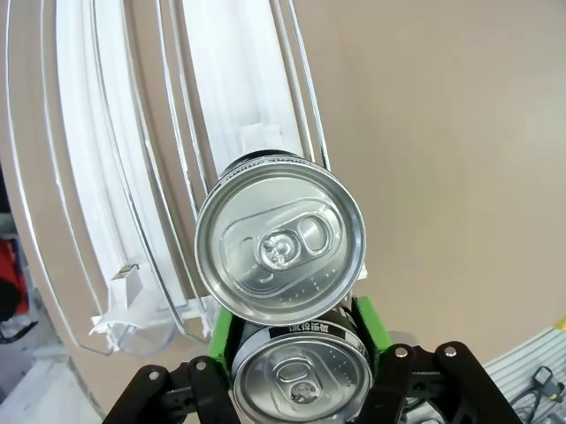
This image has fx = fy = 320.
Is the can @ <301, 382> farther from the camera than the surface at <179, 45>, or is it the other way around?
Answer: The surface at <179, 45>
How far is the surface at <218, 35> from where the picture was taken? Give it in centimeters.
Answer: Approx. 21.1 centimeters
